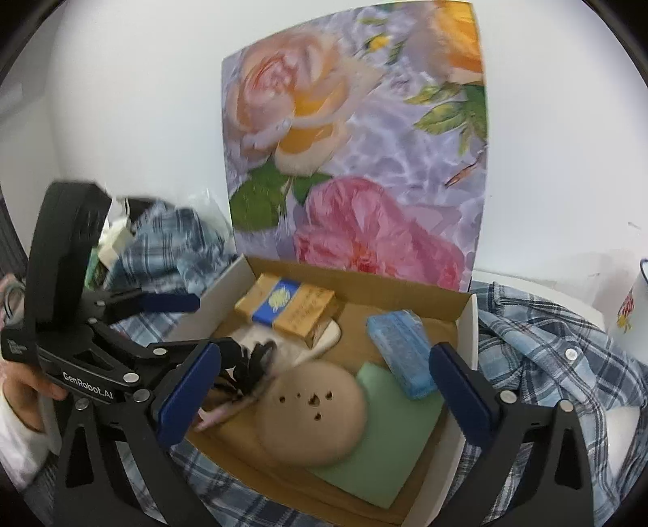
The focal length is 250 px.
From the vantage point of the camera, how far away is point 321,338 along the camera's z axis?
203 mm

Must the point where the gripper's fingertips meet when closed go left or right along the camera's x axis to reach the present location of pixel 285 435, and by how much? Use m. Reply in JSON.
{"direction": "left", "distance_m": 0.026}

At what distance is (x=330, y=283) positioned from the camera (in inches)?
9.22

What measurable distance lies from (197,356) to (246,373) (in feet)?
0.306

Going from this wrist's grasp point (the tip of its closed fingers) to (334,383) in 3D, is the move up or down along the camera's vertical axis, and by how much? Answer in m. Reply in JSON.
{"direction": "down", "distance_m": 0.039}

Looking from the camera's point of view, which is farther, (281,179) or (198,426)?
(281,179)

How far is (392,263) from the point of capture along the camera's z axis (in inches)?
8.70

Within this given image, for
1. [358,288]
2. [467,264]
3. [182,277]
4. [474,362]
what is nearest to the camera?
[474,362]

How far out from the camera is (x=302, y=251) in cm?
27.2

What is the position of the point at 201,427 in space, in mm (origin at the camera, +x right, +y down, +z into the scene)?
(-96, 123, 150)

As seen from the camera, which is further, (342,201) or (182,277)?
(182,277)

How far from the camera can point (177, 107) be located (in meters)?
0.300

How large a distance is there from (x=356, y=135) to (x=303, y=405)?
214 mm

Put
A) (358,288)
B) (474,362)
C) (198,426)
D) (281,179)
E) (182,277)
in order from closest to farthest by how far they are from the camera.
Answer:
(474,362) < (198,426) < (358,288) < (281,179) < (182,277)

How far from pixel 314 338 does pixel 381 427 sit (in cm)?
8.8

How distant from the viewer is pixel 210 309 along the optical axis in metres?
0.231

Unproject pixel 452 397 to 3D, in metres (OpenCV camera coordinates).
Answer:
(0.050, 0.049, 0.078)

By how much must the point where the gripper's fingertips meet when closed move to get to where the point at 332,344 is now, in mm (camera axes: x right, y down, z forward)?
(7, 26, 74)

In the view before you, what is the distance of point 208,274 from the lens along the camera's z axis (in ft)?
0.960

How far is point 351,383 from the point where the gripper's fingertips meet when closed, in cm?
4.8

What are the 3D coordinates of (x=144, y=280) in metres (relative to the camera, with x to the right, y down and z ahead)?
(-0.273, 0.015, 0.309)

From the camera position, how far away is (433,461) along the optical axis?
11.2 centimetres

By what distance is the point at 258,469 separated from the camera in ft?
0.422

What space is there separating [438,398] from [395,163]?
181 mm

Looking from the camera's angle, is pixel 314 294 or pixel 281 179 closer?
pixel 314 294

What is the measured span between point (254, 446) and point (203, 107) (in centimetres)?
42.0

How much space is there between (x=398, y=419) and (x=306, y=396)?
0.065 metres
